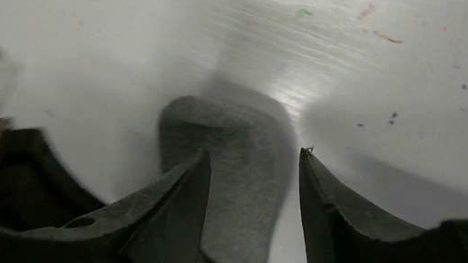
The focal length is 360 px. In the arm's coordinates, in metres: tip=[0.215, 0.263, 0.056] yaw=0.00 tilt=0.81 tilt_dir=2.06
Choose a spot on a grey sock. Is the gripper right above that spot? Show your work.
Grey sock: pixel (243, 140)
Spot straight below the gripper: (298, 134)
Offset right in the image: about -0.029 m
Offset up in the image: about -0.005 m
Image right, in the arm's axes = (cos(yaw), sin(yaw)) = (cos(0.00), sin(0.00)) = (1.000, 0.000)
Image up, in the arm's axes = (-sin(yaw), cos(yaw)) = (0.000, 1.000)
Move = offset right * image right + offset up * image up = -0.029 * (1.000, 0.000) + (-0.005) * (0.000, 1.000) = (-0.029, -0.005) m
Goal = tip + move = (0.215, 0.263) + (-0.029, -0.005) = (0.186, 0.258) m
Distance to move = sqrt((-0.029)^2 + (-0.005)^2) = 0.029 m
Lined up (within 0.02 m)? 0.029 >= 0.02, so no
